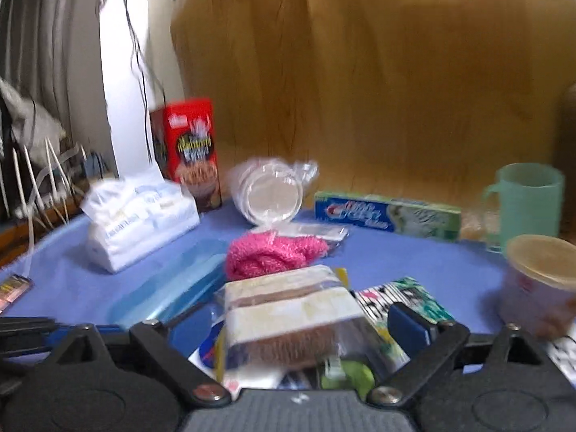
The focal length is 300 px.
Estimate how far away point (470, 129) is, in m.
0.33
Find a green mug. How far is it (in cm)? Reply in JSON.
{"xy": [529, 189], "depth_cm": 23.3}
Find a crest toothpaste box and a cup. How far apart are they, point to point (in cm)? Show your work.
Crest toothpaste box: pixel (392, 214), depth ≈ 35.4 cm
Cup: pixel (549, 278), depth ≈ 14.8 cm
Difference in the image plane ≈ 7.7 cm
Depth difference = 35.4 - 14.8 = 20.6 cm
Distance = √(difference in the image plane² + depth difference²) = √(7.7² + 20.6²) = 22.0 cm
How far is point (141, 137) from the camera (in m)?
0.64
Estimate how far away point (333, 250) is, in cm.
33.5
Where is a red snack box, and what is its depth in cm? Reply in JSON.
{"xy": [181, 127], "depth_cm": 39.9}
